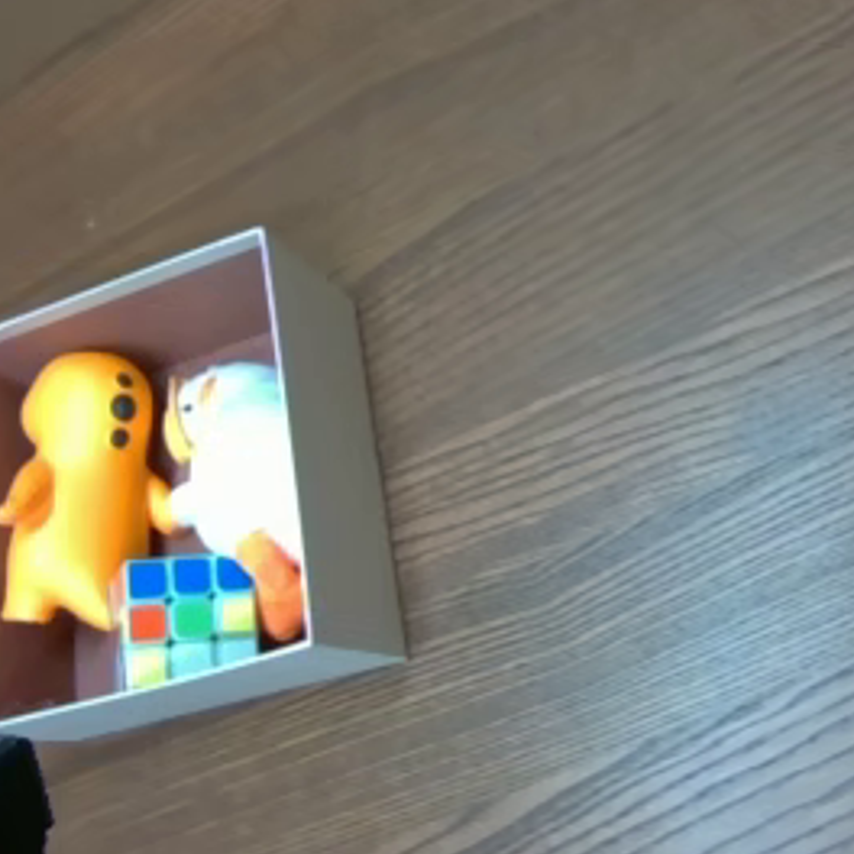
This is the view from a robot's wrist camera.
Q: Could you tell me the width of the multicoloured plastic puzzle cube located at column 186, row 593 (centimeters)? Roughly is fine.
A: That'd be about 6 cm.
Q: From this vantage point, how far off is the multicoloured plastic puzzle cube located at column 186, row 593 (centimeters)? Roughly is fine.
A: Somewhere near 47 cm.
